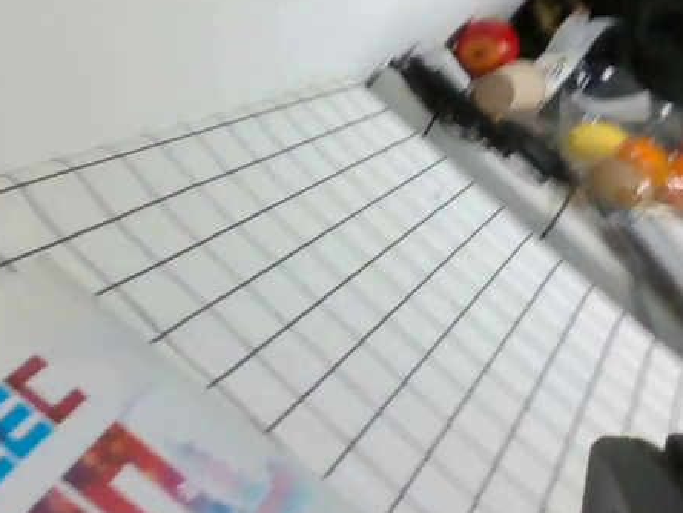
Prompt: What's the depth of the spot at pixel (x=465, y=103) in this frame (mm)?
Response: I'd estimate 1078 millimetres.

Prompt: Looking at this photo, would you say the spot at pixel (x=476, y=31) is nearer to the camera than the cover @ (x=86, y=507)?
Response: No

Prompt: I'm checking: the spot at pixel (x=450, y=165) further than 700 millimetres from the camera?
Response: Yes

